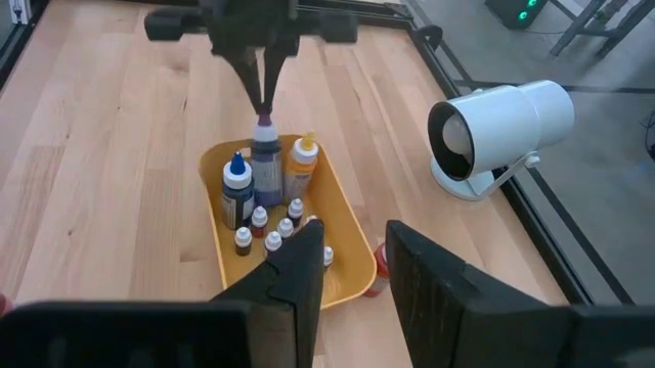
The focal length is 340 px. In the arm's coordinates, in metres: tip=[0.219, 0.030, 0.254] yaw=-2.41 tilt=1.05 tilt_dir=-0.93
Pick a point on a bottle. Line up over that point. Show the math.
Bottle: pixel (267, 168)
Spot straight below the gripper: below the picture
Error right in the picture: about -0.045 m
Error up in the picture: about 0.184 m
Picture right, in the arm's axes = (cos(yaw), sin(yaw)) = (cos(-2.41), sin(-2.41)) = (-0.744, -0.668)
Picture up, in the arm's axes = (-sin(yaw), cos(yaw)) = (0.668, -0.744)
Move = error right * picture right + error up * picture up = -0.045 * (-0.744, -0.668) + 0.184 * (0.668, -0.744) = (0.156, -0.107) m
New position = tip + move = (0.219, 0.030) + (0.156, -0.107) = (0.375, -0.077) m
Distance to move = sqrt(0.156^2 + (-0.107)^2) = 0.189 m
Lined up to begin with (within 0.02 m)? 0.189 >= 0.02, so no
